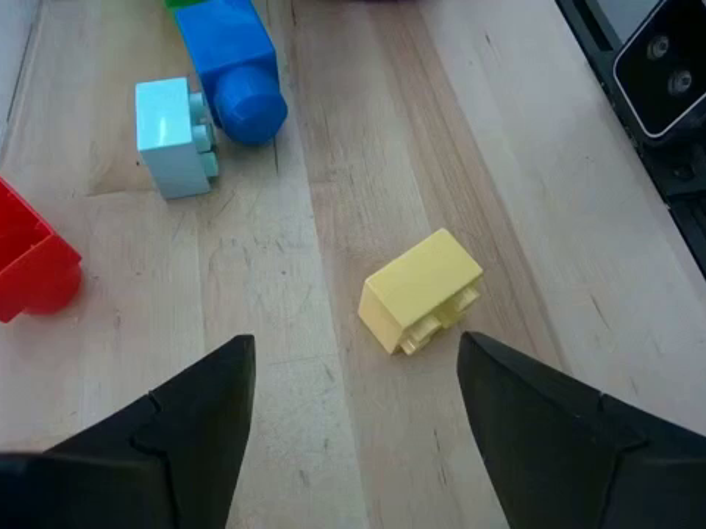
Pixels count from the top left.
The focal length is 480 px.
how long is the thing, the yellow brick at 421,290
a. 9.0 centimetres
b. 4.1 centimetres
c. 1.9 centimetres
b
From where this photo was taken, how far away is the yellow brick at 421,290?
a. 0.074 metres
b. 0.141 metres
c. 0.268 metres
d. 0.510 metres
b
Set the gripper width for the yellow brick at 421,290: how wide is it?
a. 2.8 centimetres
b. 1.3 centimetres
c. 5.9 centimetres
a
